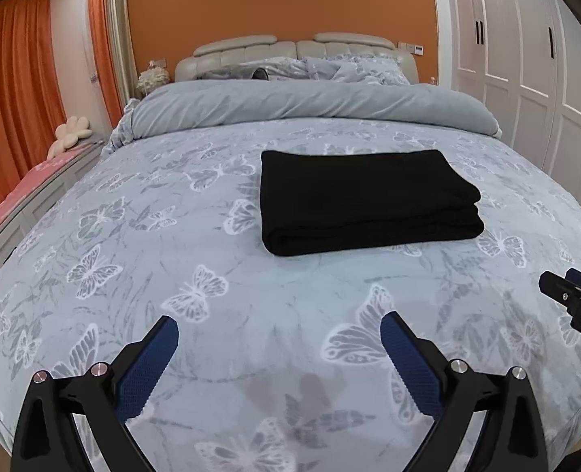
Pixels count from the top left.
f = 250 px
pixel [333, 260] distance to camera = 11in
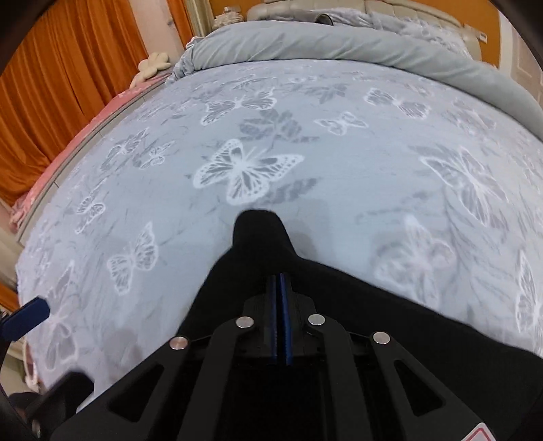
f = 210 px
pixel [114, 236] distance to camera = 8in
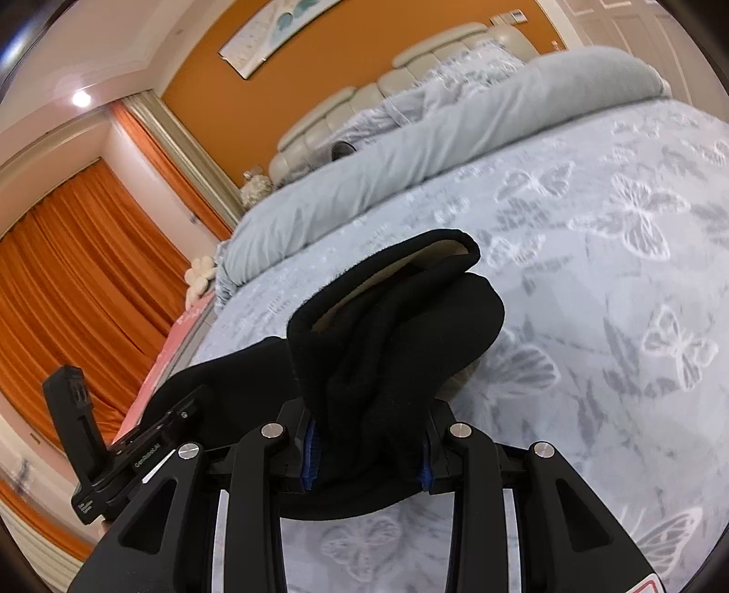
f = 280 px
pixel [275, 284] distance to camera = 31in
